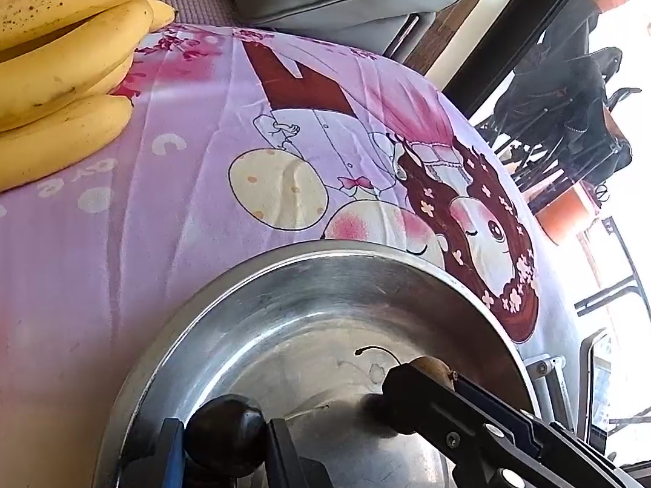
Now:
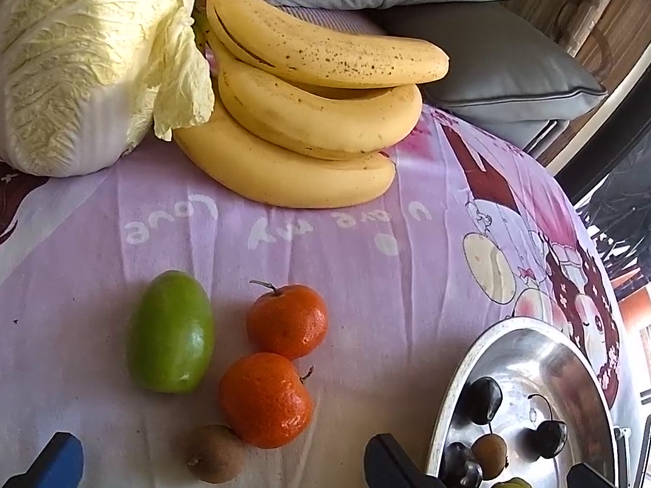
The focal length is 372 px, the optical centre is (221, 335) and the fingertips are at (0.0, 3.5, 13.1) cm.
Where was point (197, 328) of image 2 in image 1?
out of view
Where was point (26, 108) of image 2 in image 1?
out of view
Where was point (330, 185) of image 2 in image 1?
[22, 155]
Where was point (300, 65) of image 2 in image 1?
out of view
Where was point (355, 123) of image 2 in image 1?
[20, 77]
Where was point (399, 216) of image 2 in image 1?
[131, 159]
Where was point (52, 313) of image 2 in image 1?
out of view
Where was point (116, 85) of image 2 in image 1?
out of view
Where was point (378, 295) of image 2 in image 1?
[72, 267]
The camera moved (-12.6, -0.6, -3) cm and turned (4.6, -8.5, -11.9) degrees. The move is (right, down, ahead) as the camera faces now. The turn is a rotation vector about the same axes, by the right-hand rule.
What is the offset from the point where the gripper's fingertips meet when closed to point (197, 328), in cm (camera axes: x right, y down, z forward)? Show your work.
In image 1: out of view, so can't triangulate
Estimated depth ≈ 14.6 cm
Right of the camera = (x - centre x) * depth / focal length = (197 - 221) * 14.6 / 372 = -0.9 cm
Down from the camera = (y - centre y) * depth / focal length = (328 - 335) * 14.6 / 372 = -0.3 cm
Offset = (right, down, depth) - fingertips = (-0.9, -0.3, 14.6) - (0.0, 3.5, 13.1) = (-0.9, -3.8, 1.5) cm
Between the fingers? no
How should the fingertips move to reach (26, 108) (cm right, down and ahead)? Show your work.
In image 1: out of view, so can't triangulate
Estimated depth ≈ 12.8 cm
Right of the camera ≈ -8.8 cm
Down from the camera ≈ -10.2 cm
Offset = (right, down, depth) - fingertips = (-8.8, -10.2, 12.8) - (0.0, 3.5, 13.1) = (-8.8, -13.7, -0.3) cm
Between the fingers? no
